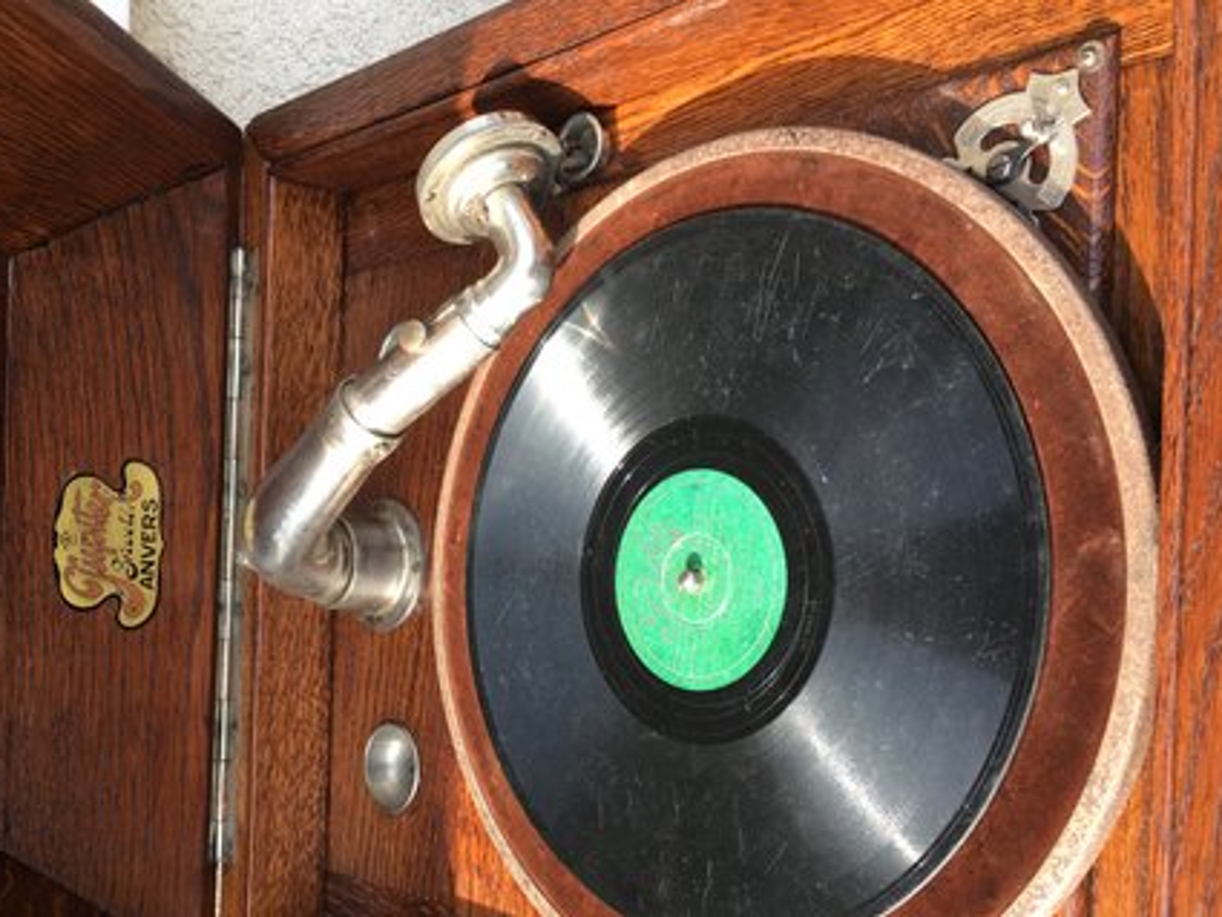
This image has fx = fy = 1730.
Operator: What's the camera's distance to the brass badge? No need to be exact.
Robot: 0.77 metres
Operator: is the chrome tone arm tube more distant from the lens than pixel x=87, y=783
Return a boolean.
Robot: False
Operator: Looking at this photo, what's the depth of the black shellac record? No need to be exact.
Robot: 0.56 metres
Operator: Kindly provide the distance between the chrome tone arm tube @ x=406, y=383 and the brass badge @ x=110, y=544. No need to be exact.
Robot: 0.22 metres
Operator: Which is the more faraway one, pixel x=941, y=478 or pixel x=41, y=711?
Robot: Pixel x=41, y=711
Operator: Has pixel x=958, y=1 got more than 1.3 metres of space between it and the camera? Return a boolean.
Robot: False
